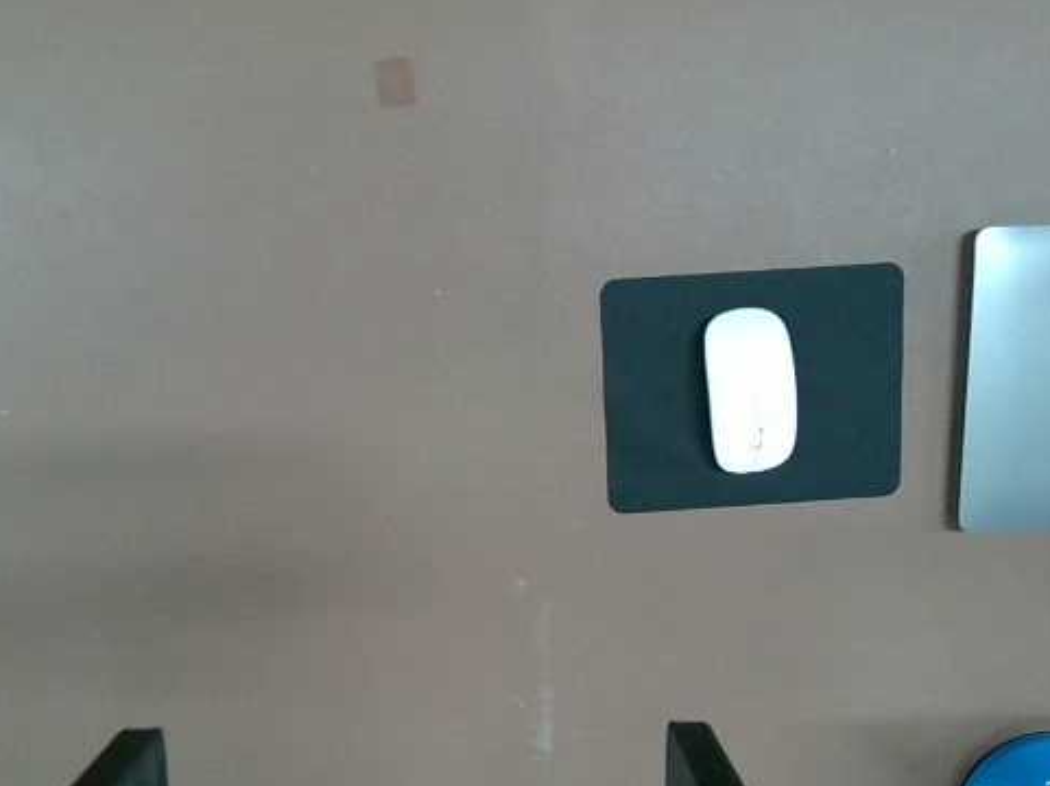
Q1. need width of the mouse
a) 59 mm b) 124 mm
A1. a

